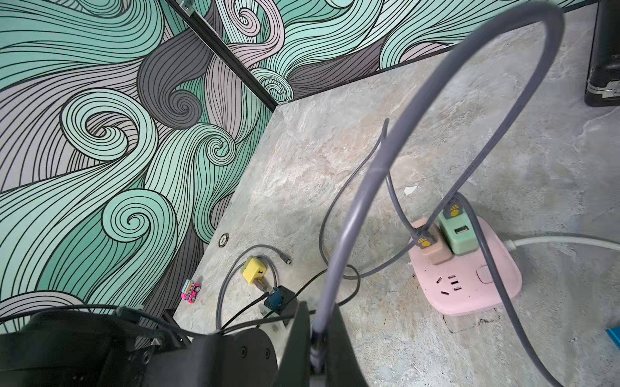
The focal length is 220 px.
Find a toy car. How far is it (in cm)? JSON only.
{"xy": [190, 288], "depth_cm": 54.7}
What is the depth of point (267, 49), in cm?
65.0
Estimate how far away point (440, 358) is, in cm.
24.6
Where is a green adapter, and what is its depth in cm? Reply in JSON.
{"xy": [457, 229], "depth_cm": 22.9}
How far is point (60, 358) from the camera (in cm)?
11.8
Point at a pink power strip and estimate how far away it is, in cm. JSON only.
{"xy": [457, 284], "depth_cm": 24.4}
